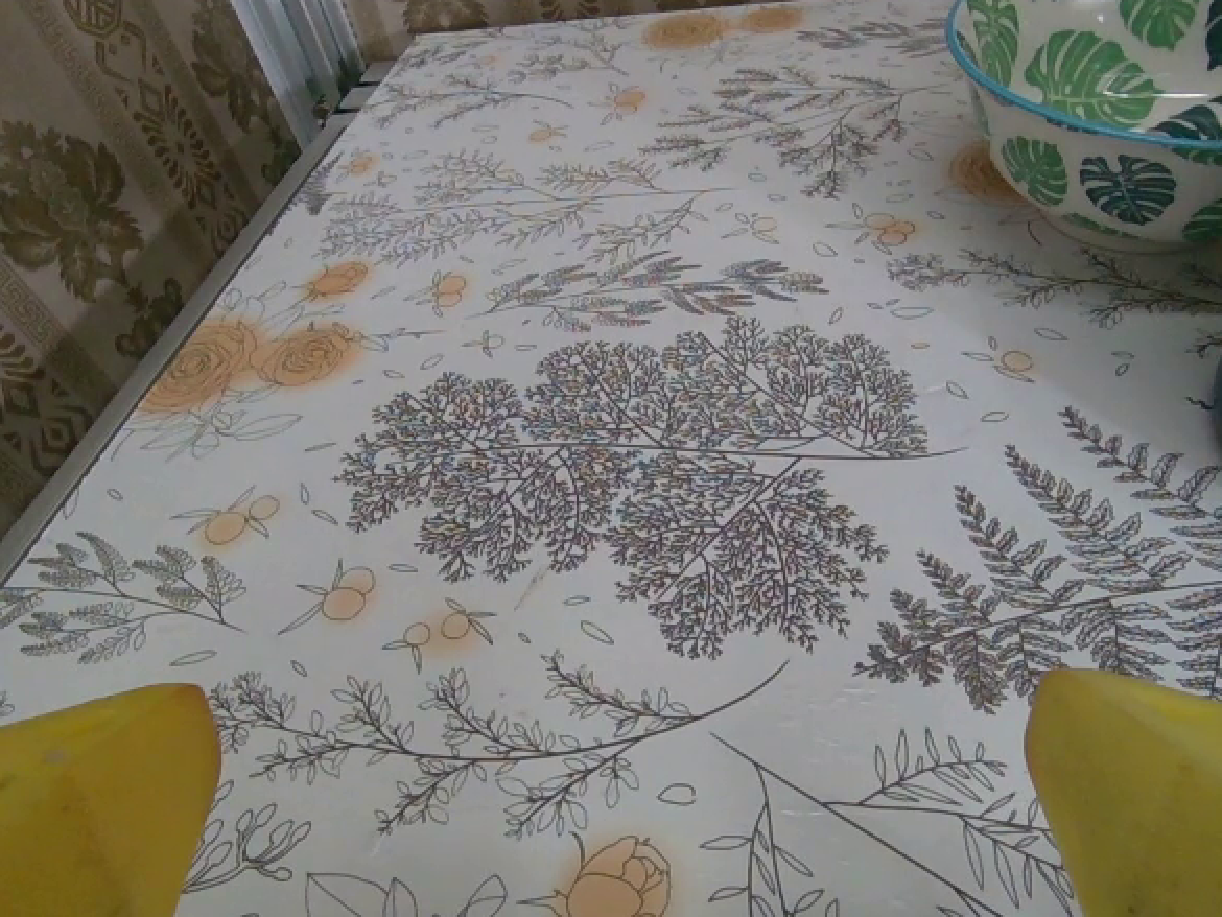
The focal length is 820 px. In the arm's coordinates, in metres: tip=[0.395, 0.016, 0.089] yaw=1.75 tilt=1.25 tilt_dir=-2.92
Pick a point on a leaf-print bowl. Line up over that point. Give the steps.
Leaf-print bowl: at (1108, 99)
Spot straight below the gripper: (678, 899)
Gap right in the picture: about 0.157 m
Gap up in the picture: about 0.216 m
Picture right, in the arm's axes = (cos(yaw), sin(yaw)) = (cos(1.75), sin(1.75)) = (-0.178, 0.984)
Picture up, in the arm's axes = (-sin(yaw), cos(yaw)) = (-0.984, -0.178)
Move = gap right * picture right + gap up * picture up = 0.157 * (-0.178, 0.984) + 0.216 * (-0.984, -0.178) = (-0.240, 0.116) m
Target = tip + move = (0.395, 0.016) + (-0.240, 0.116) = (0.155, 0.132) m
Length of the move = sqrt((-0.240)^2 + 0.116^2) = 0.267 m
Lined up before moving (within 0.02 m)? 0.267 >= 0.02, so no
